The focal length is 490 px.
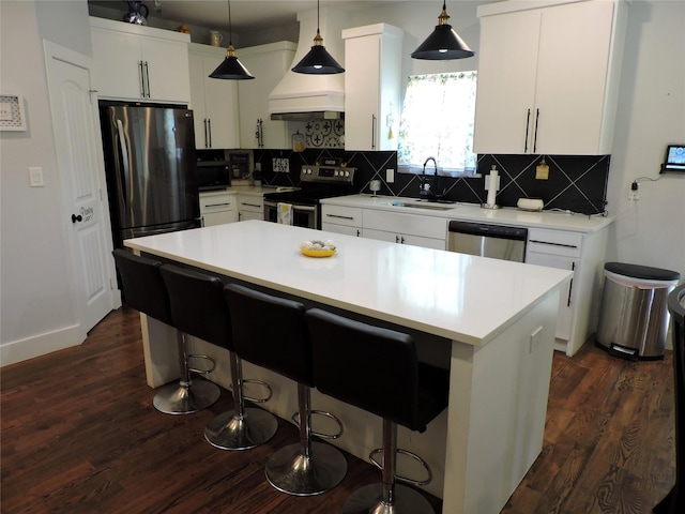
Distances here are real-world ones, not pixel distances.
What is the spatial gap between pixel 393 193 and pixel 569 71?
6.35ft

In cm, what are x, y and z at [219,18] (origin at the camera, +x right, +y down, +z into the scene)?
(-129, -251, 514)

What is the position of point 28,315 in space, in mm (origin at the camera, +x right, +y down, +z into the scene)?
(-2133, 396, 3305)

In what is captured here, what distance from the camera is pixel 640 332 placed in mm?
3303

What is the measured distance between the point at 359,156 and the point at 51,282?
2985mm

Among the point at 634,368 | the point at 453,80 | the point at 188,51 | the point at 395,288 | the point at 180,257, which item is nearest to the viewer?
the point at 395,288

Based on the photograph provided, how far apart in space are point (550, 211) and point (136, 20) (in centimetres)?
394

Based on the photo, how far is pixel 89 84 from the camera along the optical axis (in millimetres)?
3910

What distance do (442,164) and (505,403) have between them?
2974 mm

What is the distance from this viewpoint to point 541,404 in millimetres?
2176

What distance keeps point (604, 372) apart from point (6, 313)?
13.0 feet

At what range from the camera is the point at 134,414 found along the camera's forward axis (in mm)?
2662

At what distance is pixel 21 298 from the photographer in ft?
10.7

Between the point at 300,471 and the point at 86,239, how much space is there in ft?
8.71

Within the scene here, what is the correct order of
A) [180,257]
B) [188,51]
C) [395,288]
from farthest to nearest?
[188,51] > [180,257] > [395,288]

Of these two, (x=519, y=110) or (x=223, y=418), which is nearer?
(x=223, y=418)

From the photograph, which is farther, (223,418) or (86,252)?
(86,252)

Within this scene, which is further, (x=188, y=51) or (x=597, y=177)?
(x=188, y=51)

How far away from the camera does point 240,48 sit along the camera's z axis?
18.6ft

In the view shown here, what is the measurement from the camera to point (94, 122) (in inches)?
156

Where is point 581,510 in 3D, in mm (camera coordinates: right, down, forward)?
(979, 1035, 1991)

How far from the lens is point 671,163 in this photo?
132 inches

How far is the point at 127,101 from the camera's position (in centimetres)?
437
